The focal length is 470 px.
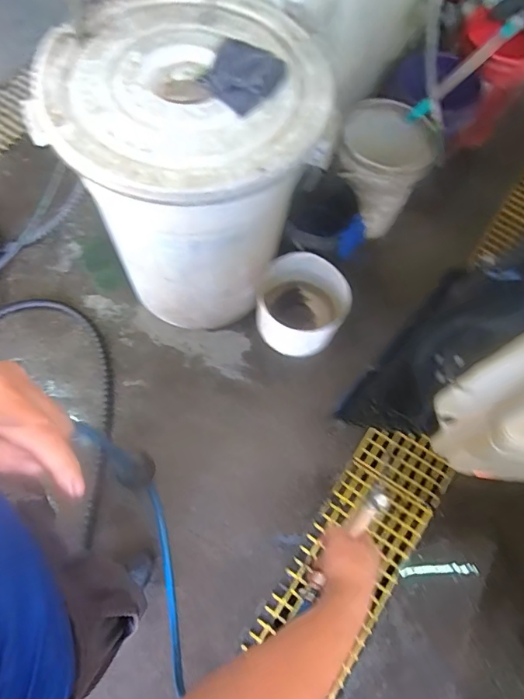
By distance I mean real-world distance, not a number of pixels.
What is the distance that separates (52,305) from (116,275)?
0.822ft

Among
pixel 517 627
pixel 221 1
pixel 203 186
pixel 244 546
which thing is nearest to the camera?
pixel 203 186

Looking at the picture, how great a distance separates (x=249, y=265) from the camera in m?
1.333

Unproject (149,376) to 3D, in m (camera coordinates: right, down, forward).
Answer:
(-0.375, 0.091, 1.544)

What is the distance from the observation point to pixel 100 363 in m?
1.576

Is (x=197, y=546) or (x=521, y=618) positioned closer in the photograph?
(x=197, y=546)

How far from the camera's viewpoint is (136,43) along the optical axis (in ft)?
3.629

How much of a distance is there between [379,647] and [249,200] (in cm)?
116.2

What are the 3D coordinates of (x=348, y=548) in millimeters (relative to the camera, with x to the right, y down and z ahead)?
(98, 225, 518)

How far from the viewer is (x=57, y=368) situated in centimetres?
155.0

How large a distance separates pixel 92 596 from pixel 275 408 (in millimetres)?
1032

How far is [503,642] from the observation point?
5.277 ft

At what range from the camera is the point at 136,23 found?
3.717 feet

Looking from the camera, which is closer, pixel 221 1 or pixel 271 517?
pixel 221 1

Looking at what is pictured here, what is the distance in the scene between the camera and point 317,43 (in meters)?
1.094

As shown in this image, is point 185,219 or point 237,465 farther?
point 237,465

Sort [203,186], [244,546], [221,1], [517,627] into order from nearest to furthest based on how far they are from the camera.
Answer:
[203,186], [221,1], [244,546], [517,627]

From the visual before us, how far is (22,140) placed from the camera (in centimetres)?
206.7

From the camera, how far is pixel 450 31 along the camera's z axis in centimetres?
194.0

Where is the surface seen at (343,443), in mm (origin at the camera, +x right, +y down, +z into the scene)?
(256, 296, 1467)

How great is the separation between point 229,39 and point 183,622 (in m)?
1.464

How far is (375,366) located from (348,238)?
2.627ft

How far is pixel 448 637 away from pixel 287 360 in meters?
0.916
